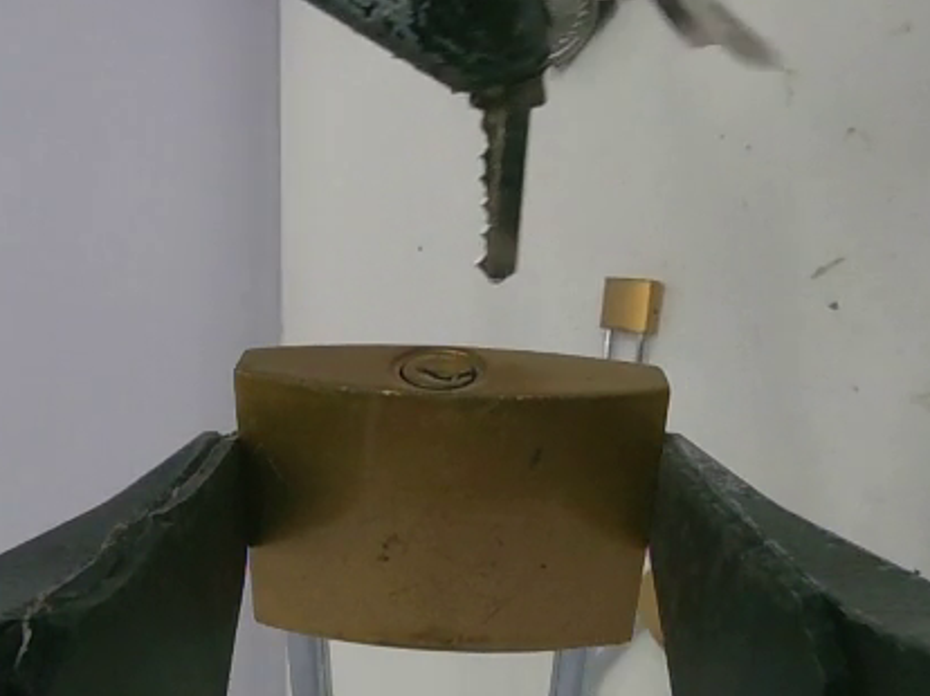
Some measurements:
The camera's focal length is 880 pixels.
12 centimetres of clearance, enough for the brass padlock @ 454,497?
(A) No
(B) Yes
B
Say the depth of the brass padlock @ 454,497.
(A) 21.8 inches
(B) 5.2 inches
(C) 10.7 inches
B
